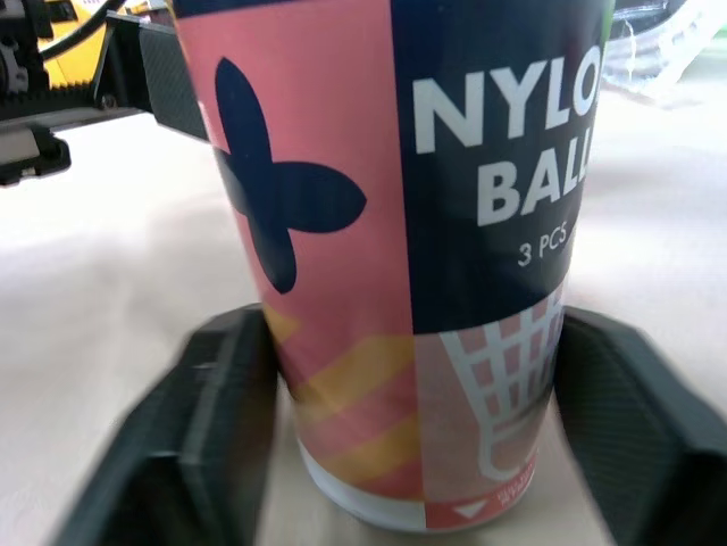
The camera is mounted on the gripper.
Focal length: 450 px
the surface at x=322, y=339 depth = 7 cm
closest between the surface at x=436, y=496 and the surface at x=73, y=414 = the surface at x=436, y=496
nearest pick (the surface at x=242, y=149, the surface at x=273, y=440) = the surface at x=242, y=149
the surface at x=521, y=387 range from camera = 7 cm
lens-to-surface at x=397, y=380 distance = 7 cm
3D dist the surface at x=521, y=387 to the surface at x=73, y=414 = 12 cm
distance from the surface at x=436, y=496 to the surface at x=242, y=149 = 7 cm
